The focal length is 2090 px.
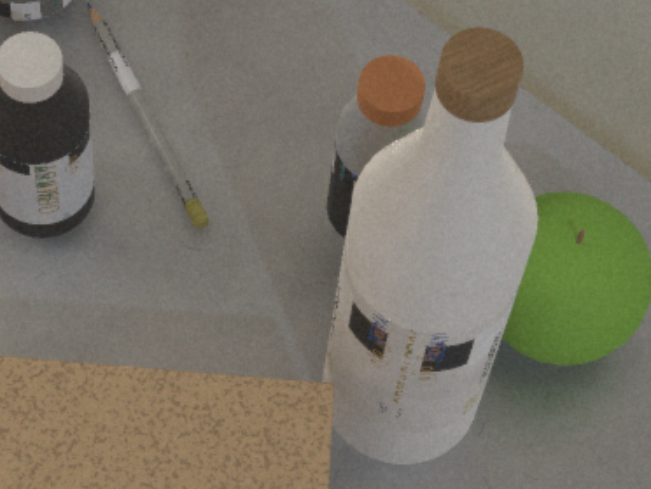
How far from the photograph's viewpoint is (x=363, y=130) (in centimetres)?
95.7

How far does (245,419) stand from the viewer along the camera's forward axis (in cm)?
93.5

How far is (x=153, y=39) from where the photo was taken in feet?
3.616

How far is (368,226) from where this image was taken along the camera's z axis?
840 mm

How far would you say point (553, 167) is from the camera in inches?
42.63

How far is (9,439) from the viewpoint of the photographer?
92.3cm

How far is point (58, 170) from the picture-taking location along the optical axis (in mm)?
989
